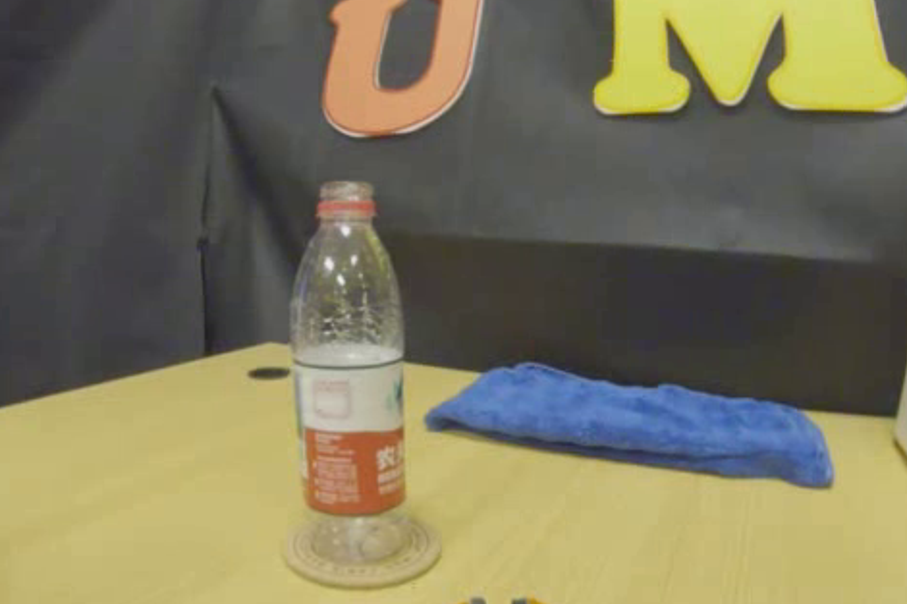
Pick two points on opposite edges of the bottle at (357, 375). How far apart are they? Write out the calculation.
Actual size ≈ 5.3 cm
Edges: (296, 376), (400, 375)
Size in the image = √((400 - 296)² + (376 - 375)²) = 104 px
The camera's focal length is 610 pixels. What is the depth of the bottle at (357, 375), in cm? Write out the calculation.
Depth = focal length × actual size / size in the image = 610 × 5.3 / 104 = 31.1 cm
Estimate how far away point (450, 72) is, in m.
0.774
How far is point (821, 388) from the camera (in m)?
0.603
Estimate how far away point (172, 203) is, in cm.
92.5
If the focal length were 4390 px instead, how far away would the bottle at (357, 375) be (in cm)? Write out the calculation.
Depth = focal length × actual size / size in the image = 4390 × 5.3 / 104 = 223.7 cm
